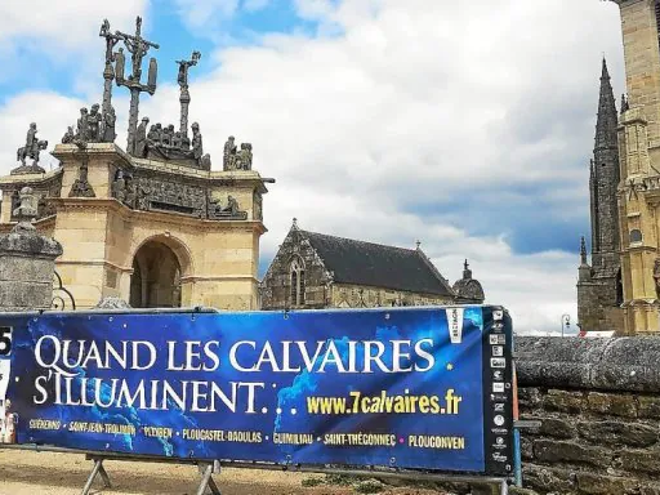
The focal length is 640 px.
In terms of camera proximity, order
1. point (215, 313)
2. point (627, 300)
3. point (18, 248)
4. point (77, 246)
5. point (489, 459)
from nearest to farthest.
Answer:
point (489, 459) < point (215, 313) < point (18, 248) < point (77, 246) < point (627, 300)

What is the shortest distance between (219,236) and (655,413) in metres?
11.5

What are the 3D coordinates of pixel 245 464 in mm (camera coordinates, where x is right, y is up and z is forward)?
(-712, -1830, 5353)

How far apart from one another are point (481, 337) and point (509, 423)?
656 millimetres

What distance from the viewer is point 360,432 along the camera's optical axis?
5.07m

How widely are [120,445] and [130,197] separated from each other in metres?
9.36

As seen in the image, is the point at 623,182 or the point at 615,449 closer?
the point at 615,449

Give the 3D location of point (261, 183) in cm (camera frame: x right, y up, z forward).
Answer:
(-172, 159, 1581)

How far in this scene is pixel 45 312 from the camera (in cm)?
631

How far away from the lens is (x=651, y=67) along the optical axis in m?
47.1

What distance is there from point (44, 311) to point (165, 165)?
9193 mm

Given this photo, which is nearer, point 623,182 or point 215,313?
point 215,313

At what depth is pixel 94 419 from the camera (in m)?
5.93

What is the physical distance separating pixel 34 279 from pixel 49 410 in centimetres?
356

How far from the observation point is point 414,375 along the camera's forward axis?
498 cm

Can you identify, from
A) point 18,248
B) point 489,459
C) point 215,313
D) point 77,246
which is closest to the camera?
point 489,459

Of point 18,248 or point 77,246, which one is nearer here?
point 18,248

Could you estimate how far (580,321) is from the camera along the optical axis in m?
62.7

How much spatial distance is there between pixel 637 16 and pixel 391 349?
170 feet

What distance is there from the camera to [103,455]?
5820 millimetres

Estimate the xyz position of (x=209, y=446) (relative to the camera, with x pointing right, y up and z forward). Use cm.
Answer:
(-104, -172, 549)

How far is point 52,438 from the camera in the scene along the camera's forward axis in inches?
239

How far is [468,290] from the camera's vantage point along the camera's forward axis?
5912 centimetres
